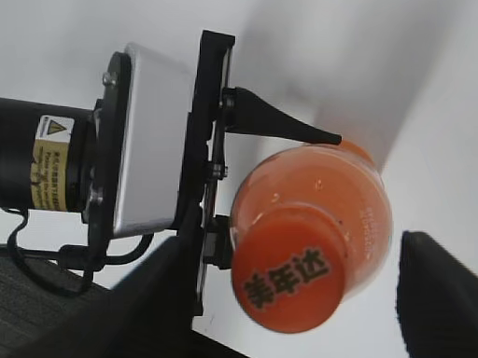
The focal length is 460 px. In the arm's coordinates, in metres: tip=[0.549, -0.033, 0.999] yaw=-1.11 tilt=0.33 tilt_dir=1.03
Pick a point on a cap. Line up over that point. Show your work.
Cap: pixel (288, 281)
Going straight down, the gripper lands at: (296, 270)
Gap right in the image: about 0.000 m
Gap up in the image: about 0.001 m
Image right, in the arm's axes = (cos(yaw), sin(yaw)) = (cos(-1.11), sin(-1.11)) = (0.445, -0.896)
Image up, in the arm's axes = (-sin(yaw), cos(yaw)) = (0.896, 0.445)
Move = gap right * image right + gap up * image up = 0.000 * (0.445, -0.896) + 0.001 * (0.896, 0.445) = (0.001, 0.000) m
New position = tip + move = (0.549, -0.033) + (0.001, 0.000) = (0.550, -0.033) m
Distance to move = sqrt(0.001^2 + 0.000^2) = 0.001 m
Lined up before moving (within 0.02 m)? 0.001 < 0.02, so yes
